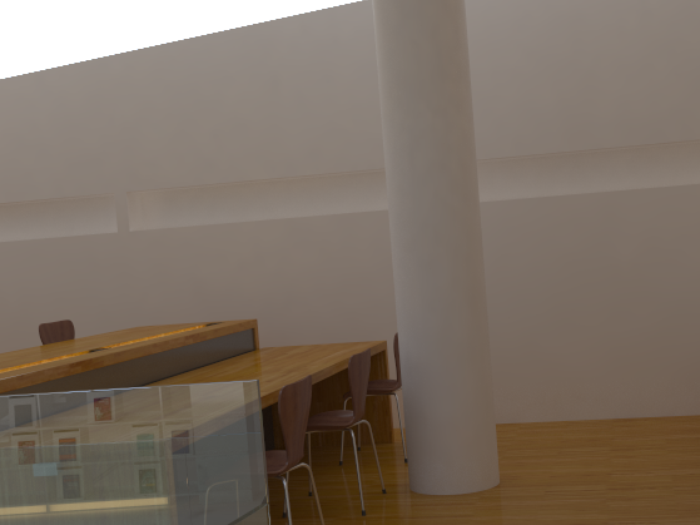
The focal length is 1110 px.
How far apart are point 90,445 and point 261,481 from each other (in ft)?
1.79

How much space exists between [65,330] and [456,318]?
8.93 ft

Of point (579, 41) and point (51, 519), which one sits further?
point (579, 41)

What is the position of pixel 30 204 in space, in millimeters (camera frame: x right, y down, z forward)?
(-2200, -393, 7828)

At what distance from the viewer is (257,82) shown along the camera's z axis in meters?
7.17

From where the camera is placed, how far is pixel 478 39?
682 centimetres

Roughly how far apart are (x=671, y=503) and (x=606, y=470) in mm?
738

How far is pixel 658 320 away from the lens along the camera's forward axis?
21.6 ft

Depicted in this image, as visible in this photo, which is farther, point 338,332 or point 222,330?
point 338,332

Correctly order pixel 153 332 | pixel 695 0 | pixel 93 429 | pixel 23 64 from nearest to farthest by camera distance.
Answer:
pixel 93 429, pixel 153 332, pixel 695 0, pixel 23 64

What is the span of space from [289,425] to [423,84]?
182cm

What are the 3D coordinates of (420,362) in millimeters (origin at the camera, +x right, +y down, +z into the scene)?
(321, 457, 5039)

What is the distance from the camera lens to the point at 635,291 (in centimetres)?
662

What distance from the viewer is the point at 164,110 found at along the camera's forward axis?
7.33m

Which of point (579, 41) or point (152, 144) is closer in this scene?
point (579, 41)

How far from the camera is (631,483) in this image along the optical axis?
4.93 meters

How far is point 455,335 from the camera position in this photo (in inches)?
197

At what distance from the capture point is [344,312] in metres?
7.07

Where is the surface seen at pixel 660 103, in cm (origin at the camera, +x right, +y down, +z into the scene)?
(185, -95, 656)

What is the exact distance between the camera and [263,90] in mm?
7163

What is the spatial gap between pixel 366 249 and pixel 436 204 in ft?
6.77

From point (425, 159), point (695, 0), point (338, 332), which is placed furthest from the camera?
point (338, 332)

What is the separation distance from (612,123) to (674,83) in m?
0.42
